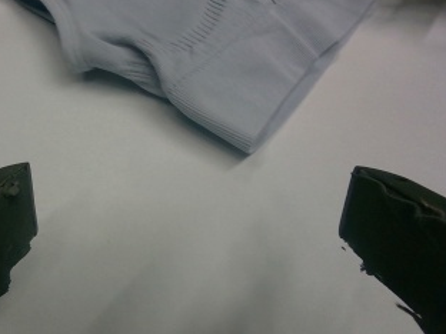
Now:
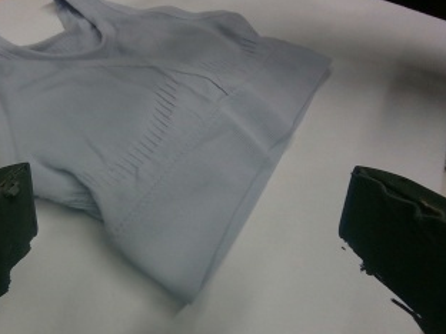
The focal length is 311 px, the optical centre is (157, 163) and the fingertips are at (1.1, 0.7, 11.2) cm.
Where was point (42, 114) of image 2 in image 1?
[100, 6]
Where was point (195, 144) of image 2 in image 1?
[245, 36]
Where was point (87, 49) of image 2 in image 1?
out of view
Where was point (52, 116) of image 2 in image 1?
[110, 7]
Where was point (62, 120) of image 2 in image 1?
[119, 11]
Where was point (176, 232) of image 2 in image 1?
[231, 96]
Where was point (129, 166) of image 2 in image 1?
[183, 45]
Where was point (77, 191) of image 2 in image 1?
[135, 62]
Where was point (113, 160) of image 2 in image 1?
[168, 40]
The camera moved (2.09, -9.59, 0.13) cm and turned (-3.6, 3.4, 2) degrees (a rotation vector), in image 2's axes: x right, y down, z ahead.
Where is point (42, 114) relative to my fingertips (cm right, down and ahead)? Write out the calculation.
Same point in image 1: (100, 6)
Lens distortion: small
Corrected for the turn = (100, 6) rotated by (3.6, -3.4, -2) degrees = (72, -19)
Parallax in y = -19 - 114 = -133 px
Pixels from centre = -19 - 163 = -182 px
Depth = (focal length * move down - pixels from centre * move ahead) / parallax = (311 * (-9.59) - (-182) * 0.13) / (-133) = (-2982.49 - (-23.66)) / (-133) = -2958.83 / (-133) = 22.2 cm
Right of the camera = (x - centre x) * depth / focal length = (42 - 157) * 22.2 / 311 = -8.2 cm
Down from the camera = (y - centre y) * depth / focal length = (114 - 163) * 22.2 / 311 = -3.5 cm
From the fingertips = (right, down, depth) - fingertips = (-8.2, -3.5, 22.2) - (1.1, 0.7, 11.2) = (-9.3, -4.2, 11.0) cm
Between the fingers? no
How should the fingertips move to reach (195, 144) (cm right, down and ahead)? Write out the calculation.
Same point in image 1: (245, 36)
Lens distortion: small
Corrected for the turn = (245, 36) rotated by (3.6, -3.4, -2) degrees = (223, 12)
Parallax in y = 12 - 144 = -132 px
Pixels from centre = 12 - 163 = -151 px
Depth = (focal length * move down - pixels from centre * move ahead) / parallax = (311 * (-9.59) - (-151) * 0.13) / (-132) = (-2982.49 - (-19.63)) / (-132) = -2962.86 / (-132) = 22.4 cm
Right of the camera = (x - centre x) * depth / focal length = (195 - 157) * 22.4 / 311 = 2.7 cm
Down from the camera = (y - centre y) * depth / focal length = (144 - 163) * 22.4 / 311 = -1.4 cm
From the fingertips = (right, down, depth) - fingertips = (2.7, -1.4, 22.4) - (1.1, 0.7, 11.2) = (1.6, -2.1, 11.2) cm
Between the fingers? no
